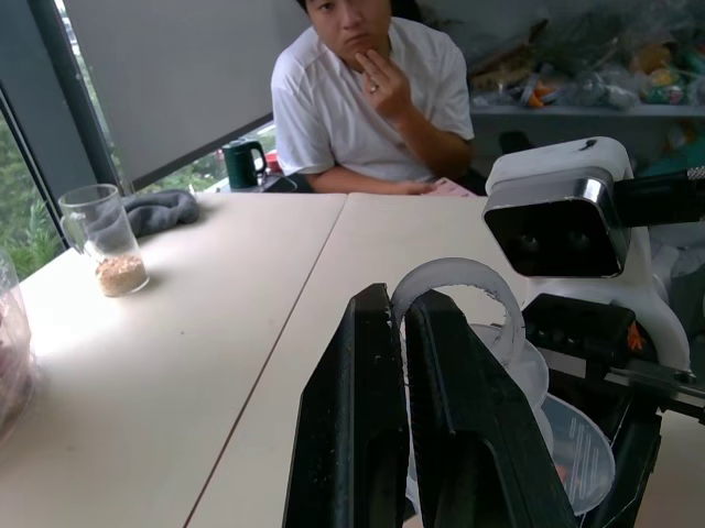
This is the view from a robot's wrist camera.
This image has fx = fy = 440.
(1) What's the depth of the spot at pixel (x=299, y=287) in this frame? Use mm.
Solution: Around 519 mm.
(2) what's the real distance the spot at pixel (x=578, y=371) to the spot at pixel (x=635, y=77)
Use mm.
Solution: 1636 mm
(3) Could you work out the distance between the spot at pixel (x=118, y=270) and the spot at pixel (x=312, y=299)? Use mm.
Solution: I get 239 mm.
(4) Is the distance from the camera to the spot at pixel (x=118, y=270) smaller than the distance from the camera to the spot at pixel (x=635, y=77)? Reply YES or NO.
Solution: YES
